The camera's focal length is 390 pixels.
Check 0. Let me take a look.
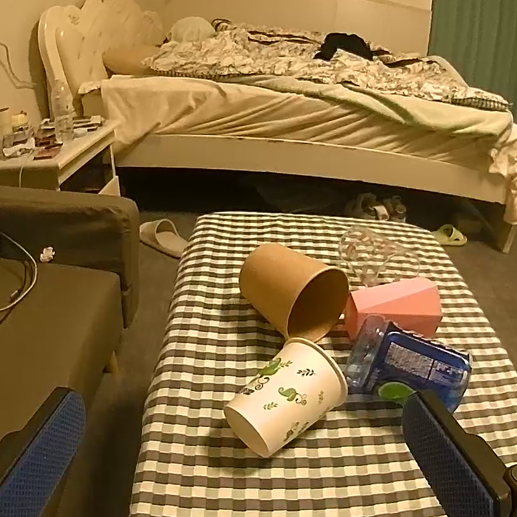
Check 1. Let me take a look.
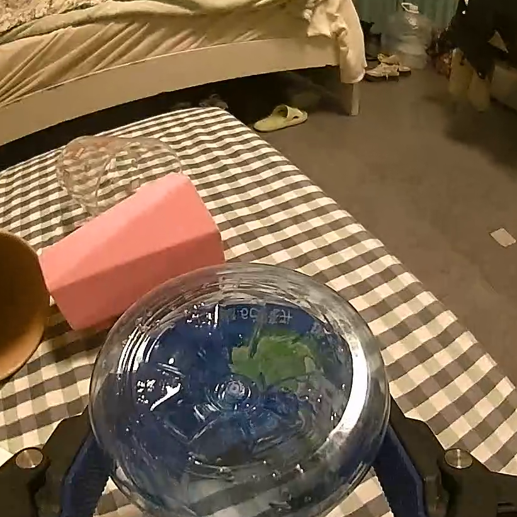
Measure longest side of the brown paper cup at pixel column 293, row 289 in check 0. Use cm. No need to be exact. 12 cm
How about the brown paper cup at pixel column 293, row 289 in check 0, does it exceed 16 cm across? No
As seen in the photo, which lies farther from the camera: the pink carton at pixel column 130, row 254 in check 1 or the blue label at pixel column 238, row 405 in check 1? The pink carton
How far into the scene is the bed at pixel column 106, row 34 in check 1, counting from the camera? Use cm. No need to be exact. 99 cm
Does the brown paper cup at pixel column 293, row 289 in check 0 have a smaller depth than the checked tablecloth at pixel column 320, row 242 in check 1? No
